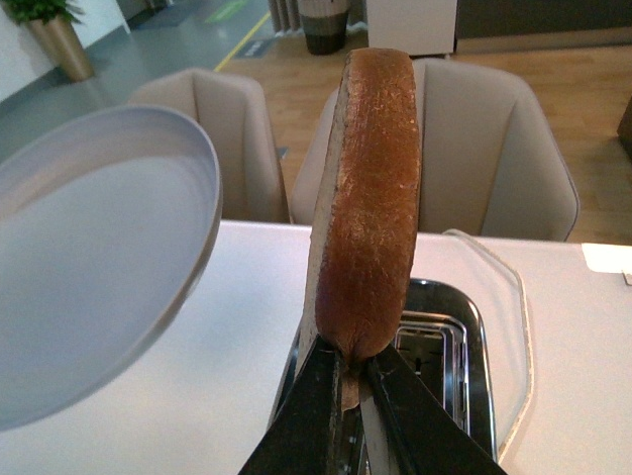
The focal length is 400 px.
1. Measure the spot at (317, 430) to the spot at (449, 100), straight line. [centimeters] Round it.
Approximately 74 cm.
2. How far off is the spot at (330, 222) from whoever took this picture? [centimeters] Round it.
Approximately 8 cm.
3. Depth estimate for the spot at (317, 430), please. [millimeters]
Approximately 64 mm.
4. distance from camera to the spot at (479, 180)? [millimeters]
Approximately 736 mm.
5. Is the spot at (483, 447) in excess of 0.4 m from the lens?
No.
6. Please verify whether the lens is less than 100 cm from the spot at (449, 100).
Yes.
